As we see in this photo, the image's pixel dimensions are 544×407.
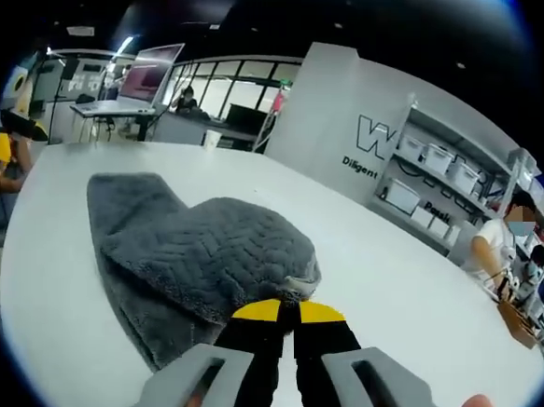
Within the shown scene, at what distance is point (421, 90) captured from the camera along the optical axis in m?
1.801

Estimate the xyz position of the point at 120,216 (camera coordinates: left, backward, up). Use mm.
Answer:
(217, -221, -16)

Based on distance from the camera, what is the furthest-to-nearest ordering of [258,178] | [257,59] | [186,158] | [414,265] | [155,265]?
[257,59]
[258,178]
[186,158]
[414,265]
[155,265]

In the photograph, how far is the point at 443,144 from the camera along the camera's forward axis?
5.728 feet

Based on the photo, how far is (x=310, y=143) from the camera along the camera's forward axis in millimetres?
2705

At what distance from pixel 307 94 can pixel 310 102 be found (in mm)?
146

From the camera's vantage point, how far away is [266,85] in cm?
356.1

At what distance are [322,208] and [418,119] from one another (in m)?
2.117

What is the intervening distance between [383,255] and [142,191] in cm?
58.1

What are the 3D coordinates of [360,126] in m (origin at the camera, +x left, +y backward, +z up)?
(-1.203, -2.372, 1.078)

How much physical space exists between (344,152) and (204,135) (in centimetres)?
185.0

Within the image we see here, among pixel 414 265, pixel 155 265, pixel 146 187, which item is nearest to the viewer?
pixel 155 265

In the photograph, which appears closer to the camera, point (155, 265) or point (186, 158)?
point (155, 265)

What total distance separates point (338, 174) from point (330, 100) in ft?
3.594

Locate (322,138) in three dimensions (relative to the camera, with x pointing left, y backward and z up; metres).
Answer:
(-0.705, -2.629, 0.931)

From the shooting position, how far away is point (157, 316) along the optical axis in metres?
0.125

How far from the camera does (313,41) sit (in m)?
2.371

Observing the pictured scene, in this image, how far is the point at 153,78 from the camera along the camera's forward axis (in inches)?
18.75

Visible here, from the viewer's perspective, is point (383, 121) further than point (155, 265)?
Yes

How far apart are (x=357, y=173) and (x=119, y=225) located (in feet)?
8.837

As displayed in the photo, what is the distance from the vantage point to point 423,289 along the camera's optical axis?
34.7cm

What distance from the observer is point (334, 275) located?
0.307 meters

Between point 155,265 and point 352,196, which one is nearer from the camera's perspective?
point 155,265
